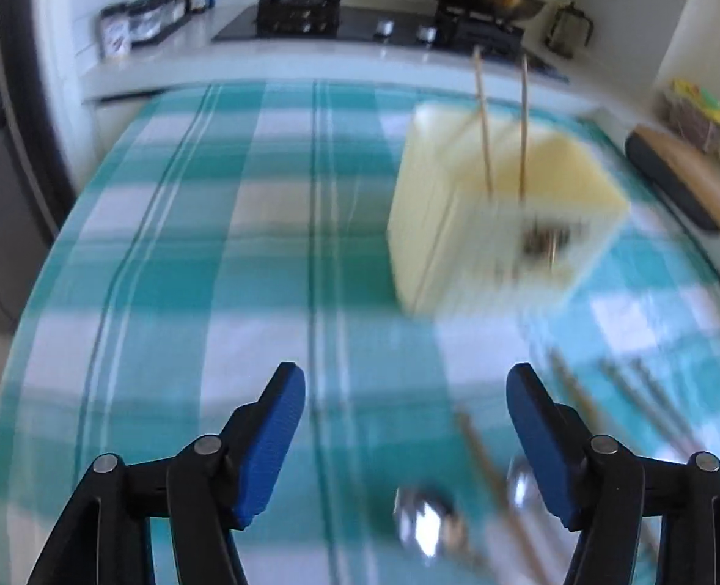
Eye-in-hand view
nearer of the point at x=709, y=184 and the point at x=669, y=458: the point at x=669, y=458
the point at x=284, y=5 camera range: 24.3 in
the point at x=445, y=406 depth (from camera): 10.0 in
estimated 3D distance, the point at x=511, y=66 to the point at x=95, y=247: 30.9 in
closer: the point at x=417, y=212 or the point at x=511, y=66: the point at x=417, y=212
